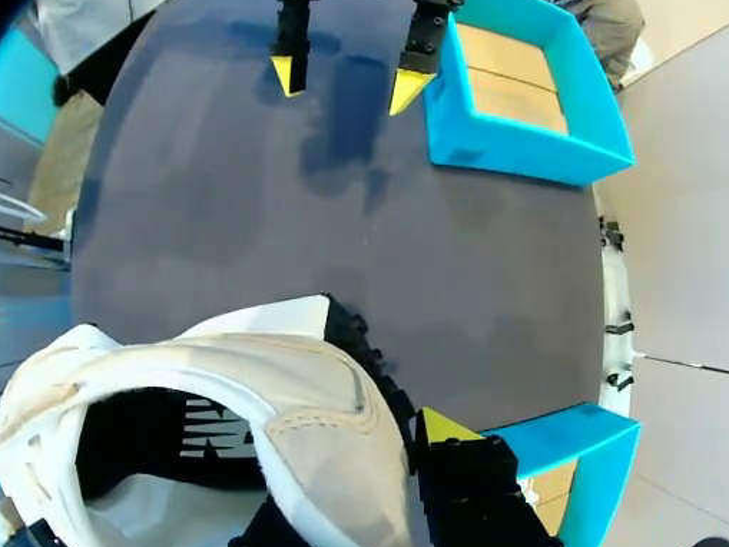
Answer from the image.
<question>the depth at point (x=589, y=383)? Answer in a sentence.</question>
<answer>I'd estimate 41.2 centimetres.</answer>
<question>Are the camera and point (x=436, y=277) less than 50 centimetres apart? Reply YES or NO.</question>
<answer>YES</answer>
<question>how far behind point (x=424, y=47), depth-wise, is point (x=639, y=311)? Tell me briefly.</question>
<answer>Estimated 96.4 centimetres.</answer>
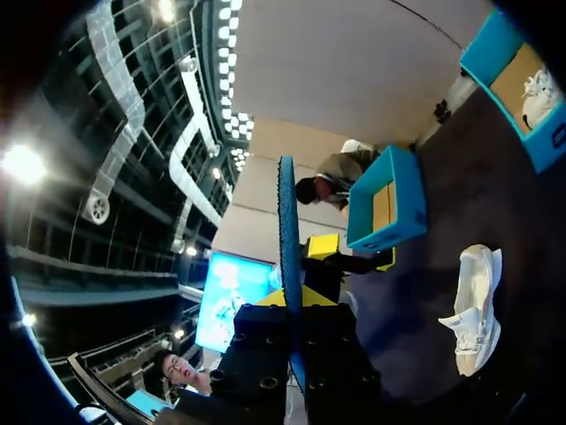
<question>the depth at point (x=235, y=258)? Answer in a sentence.</question>
<answer>I'd estimate 181.7 centimetres.</answer>
<question>Are the camera and point (x=312, y=217) less than 100 centimetres apart? Reply YES or NO.</question>
<answer>NO</answer>
<question>how far behind point (x=172, y=96), depth-wise, is point (x=172, y=267)? Tell me briefly.</question>
<answer>Estimated 201.7 centimetres.</answer>
